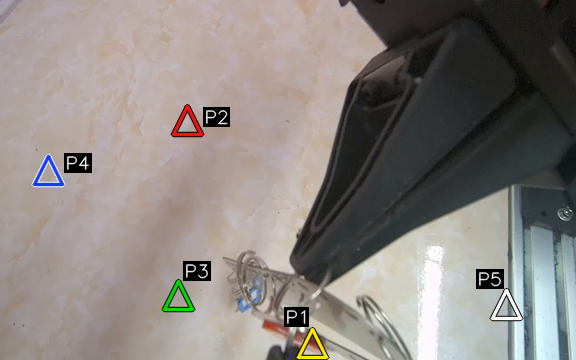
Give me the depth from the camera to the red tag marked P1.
9.6cm.
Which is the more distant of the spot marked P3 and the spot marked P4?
The spot marked P4.
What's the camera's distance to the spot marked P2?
39.5cm.
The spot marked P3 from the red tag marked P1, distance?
25.2cm.
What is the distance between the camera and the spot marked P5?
31.4cm.
